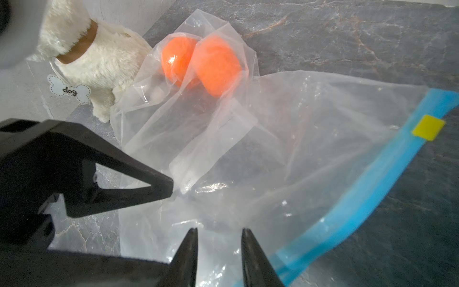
camera depth of the orange seen at (177, 51) (millimeters) = 239
width of the orange seen at (177, 51) (millimeters) = 45
depth of the plush dog seen at (98, 52) (millimeters) = 235
the plush dog seen at (98, 52)–the orange seen at (177, 51) distance (millimeters) = 115
